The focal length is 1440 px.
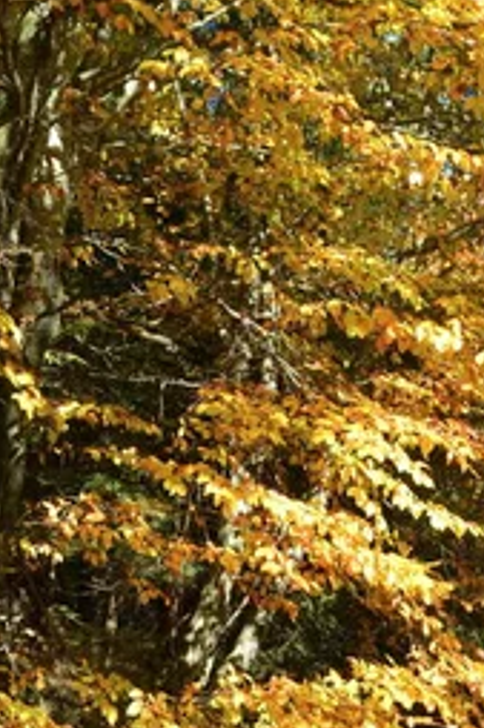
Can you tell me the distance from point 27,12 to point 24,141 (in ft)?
3.73

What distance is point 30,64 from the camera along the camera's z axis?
8.36 metres

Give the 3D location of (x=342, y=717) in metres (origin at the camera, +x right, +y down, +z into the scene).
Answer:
(0.50, 1.73, 7.33)

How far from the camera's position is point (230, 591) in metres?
11.1

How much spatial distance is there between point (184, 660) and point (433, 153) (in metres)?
5.07

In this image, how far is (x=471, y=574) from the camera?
11261 millimetres

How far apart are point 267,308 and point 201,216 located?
1.14m

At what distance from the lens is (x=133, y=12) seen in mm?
7101

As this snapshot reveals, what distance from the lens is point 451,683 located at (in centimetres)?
865

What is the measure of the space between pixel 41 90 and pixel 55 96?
0.25m

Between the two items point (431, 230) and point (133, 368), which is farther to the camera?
point (133, 368)

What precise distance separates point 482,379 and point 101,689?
2522mm

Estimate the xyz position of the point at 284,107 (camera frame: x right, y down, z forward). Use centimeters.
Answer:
(22, -135, 749)

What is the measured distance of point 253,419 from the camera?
24.1ft

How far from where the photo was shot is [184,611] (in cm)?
1216

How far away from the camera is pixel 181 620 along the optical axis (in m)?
11.4

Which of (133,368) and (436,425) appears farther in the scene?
(133,368)

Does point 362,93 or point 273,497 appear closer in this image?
point 273,497

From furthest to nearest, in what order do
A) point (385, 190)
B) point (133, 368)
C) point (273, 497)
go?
1. point (133, 368)
2. point (385, 190)
3. point (273, 497)

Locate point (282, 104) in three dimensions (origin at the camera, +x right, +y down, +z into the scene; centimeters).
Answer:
(21, -137, 754)

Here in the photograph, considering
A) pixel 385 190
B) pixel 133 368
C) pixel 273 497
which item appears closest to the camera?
pixel 273 497

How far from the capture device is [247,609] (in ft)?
36.9

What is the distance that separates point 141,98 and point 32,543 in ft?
9.06
